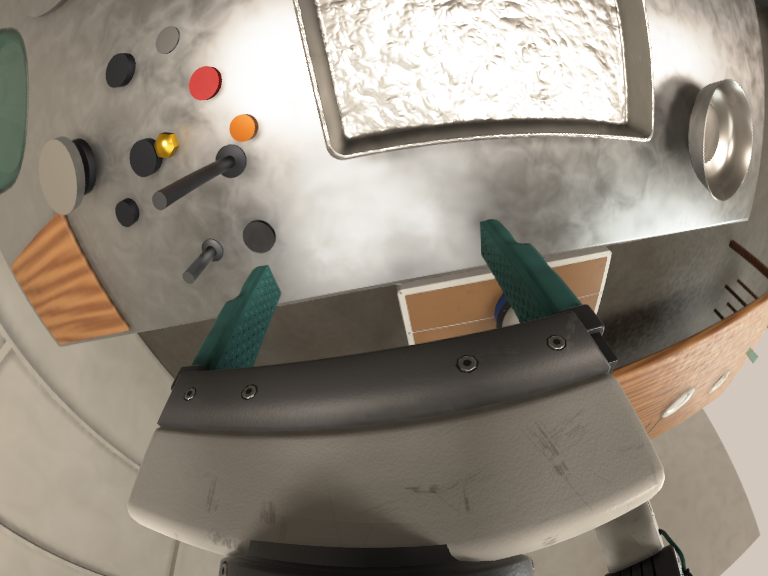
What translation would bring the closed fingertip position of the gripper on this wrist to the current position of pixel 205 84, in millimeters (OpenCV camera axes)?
(-245, -270, 146)

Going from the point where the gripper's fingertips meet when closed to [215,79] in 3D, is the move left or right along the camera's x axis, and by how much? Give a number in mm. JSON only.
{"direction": "left", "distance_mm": 227}

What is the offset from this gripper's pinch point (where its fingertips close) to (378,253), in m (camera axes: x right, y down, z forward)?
(-0.004, -0.040, 0.325)

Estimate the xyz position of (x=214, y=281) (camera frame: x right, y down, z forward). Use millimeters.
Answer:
(-316, -12, 498)

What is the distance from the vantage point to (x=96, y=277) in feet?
1.544

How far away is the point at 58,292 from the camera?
480 mm

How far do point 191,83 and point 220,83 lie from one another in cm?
4.8

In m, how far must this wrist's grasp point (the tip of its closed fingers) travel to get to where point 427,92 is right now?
0.307

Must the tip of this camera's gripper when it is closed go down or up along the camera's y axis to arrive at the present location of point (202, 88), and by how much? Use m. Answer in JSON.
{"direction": "up", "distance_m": 0.266}

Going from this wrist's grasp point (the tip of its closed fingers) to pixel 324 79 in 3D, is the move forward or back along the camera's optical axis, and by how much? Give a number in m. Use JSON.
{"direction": "forward", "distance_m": 0.147}

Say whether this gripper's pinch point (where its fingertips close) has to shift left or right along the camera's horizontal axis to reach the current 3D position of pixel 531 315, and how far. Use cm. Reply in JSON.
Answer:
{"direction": "right", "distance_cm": 5.5}

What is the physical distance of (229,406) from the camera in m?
0.061

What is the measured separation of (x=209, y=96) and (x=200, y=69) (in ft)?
0.153

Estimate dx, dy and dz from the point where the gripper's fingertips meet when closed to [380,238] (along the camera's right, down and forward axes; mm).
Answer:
(0, -62, 310)

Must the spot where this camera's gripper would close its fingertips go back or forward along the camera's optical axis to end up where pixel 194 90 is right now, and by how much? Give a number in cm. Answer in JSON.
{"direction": "forward", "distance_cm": 14.9}

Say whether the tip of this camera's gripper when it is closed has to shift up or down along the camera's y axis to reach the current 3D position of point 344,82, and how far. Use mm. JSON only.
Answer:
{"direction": "up", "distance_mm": 251}

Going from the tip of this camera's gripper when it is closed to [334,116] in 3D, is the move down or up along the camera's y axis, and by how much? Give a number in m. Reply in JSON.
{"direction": "up", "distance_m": 0.201}

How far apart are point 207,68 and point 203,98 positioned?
0.045 m

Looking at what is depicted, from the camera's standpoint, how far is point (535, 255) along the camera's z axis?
106 millimetres

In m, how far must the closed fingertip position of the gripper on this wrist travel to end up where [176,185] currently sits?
0.249
